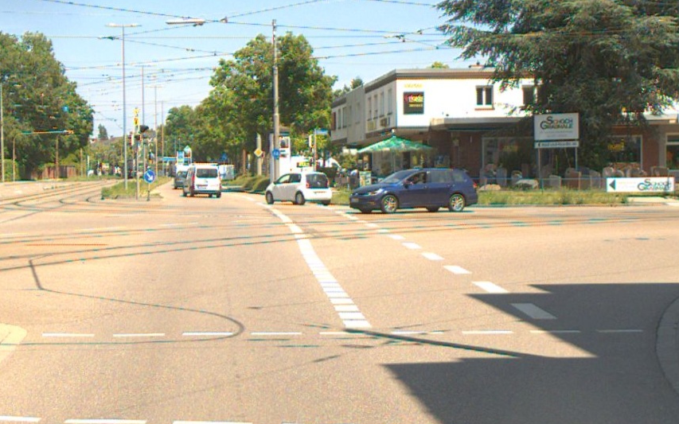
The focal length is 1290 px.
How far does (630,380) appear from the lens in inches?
387

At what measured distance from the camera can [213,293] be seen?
1602 cm

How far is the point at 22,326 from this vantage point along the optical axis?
12.6 metres

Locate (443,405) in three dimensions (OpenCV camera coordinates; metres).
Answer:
(0.69, 1.23, 8.71)

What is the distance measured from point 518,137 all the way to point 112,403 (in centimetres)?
6761

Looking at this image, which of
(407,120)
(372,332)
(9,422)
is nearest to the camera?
(9,422)

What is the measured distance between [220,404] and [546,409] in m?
2.15

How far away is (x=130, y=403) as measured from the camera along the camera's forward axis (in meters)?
8.63

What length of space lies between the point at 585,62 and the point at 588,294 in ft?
160

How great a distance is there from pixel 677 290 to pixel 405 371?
7327 millimetres

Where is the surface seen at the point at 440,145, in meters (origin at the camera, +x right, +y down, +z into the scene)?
(6.02, -3.82, 77.91)

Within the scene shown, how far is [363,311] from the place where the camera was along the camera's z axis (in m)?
13.9

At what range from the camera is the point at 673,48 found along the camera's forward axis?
6640 cm

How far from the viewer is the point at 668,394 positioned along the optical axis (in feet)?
30.1

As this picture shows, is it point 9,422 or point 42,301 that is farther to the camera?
point 42,301

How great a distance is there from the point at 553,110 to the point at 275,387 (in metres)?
57.7

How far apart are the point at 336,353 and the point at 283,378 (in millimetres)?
1404

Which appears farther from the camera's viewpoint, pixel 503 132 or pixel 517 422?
pixel 503 132

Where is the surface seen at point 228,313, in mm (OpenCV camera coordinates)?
(-1188, 1042, 13762)

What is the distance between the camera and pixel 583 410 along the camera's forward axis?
8.62m

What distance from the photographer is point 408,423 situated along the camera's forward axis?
8079 millimetres

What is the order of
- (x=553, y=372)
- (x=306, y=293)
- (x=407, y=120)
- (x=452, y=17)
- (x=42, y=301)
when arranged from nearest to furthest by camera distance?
(x=553, y=372)
(x=42, y=301)
(x=306, y=293)
(x=452, y=17)
(x=407, y=120)

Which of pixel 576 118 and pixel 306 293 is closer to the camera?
pixel 306 293
